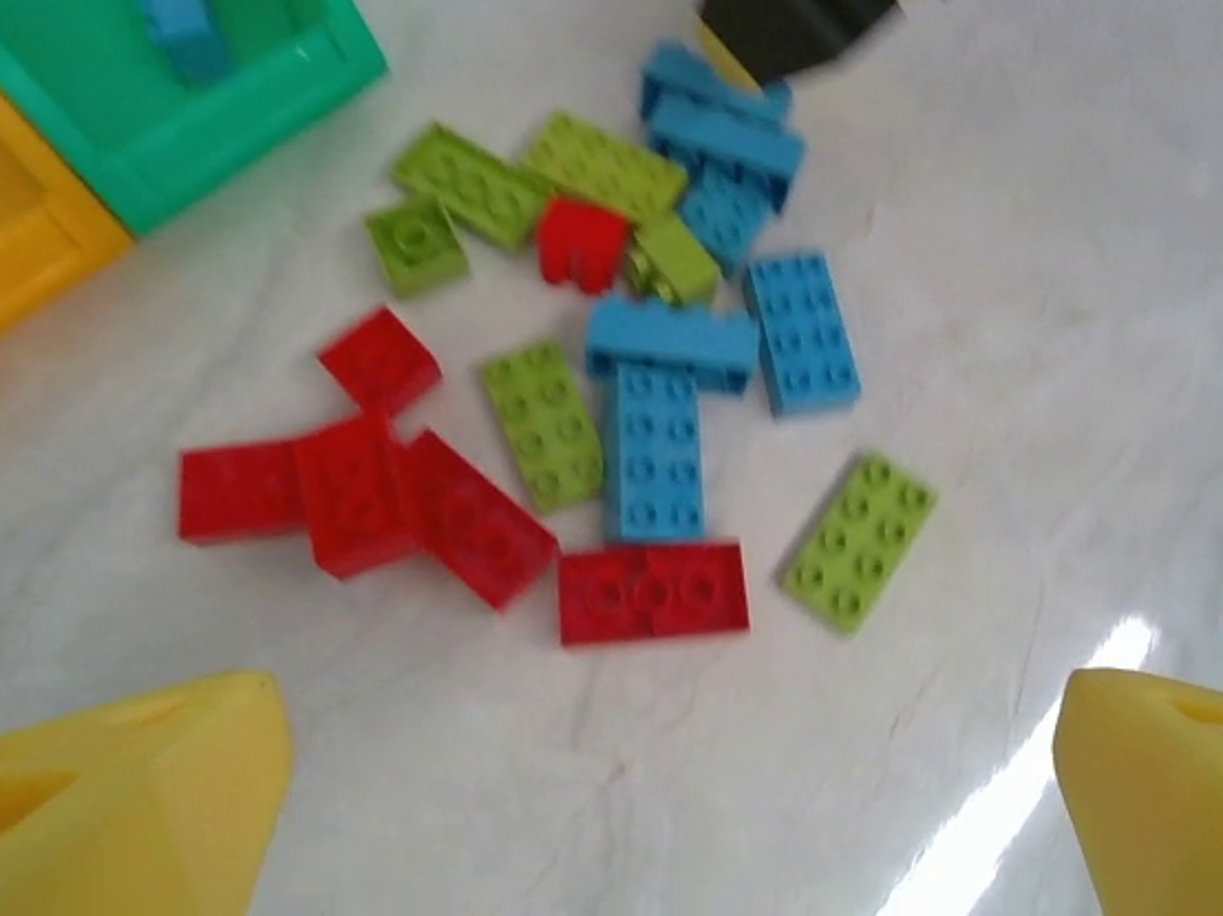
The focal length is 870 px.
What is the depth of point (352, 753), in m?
0.290
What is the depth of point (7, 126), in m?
0.288
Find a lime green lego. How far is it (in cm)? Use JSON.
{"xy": [842, 568], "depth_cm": 31.5}
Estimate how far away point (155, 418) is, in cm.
32.6
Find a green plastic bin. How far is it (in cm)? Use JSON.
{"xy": [62, 43], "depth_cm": 38.0}
